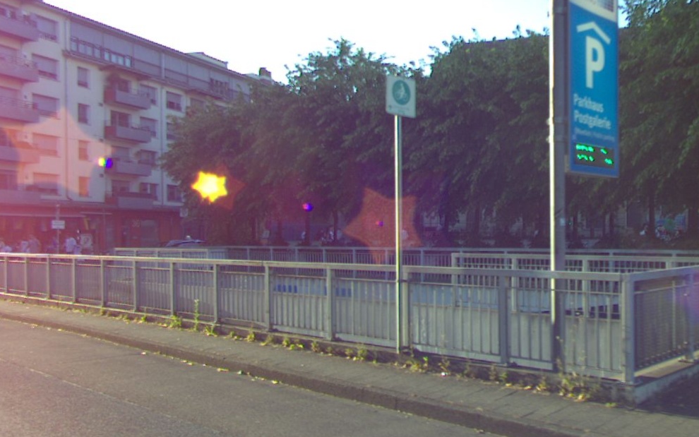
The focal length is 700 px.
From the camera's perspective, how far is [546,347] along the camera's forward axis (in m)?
10.7

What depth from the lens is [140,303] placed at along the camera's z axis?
1284cm

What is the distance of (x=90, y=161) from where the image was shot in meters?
59.9

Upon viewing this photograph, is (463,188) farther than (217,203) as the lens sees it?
No

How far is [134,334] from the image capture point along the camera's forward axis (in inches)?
440

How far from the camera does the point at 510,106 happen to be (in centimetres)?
2053

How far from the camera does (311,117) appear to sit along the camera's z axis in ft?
89.3

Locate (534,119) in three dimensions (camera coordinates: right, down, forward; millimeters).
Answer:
(5248, -2711, 19379)

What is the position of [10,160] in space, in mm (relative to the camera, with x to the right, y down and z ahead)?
(-22584, -3759, 51725)

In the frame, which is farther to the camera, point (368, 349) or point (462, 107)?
point (462, 107)

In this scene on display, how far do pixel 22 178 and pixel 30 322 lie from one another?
43821 mm

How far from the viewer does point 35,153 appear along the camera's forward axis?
5325 centimetres

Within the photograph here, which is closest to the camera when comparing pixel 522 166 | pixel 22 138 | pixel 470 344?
pixel 470 344

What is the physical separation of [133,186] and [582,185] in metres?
51.4

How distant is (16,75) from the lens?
52250mm

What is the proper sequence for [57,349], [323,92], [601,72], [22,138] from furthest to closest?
1. [22,138]
2. [323,92]
3. [57,349]
4. [601,72]

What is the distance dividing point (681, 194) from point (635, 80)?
281cm

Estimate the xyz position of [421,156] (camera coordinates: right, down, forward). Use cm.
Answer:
(228, -185, 2163)

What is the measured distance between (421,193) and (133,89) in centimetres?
4626

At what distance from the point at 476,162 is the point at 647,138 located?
6.64 metres

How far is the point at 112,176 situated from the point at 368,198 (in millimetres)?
41192

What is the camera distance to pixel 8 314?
50.3 feet

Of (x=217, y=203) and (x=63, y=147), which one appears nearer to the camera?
(x=217, y=203)
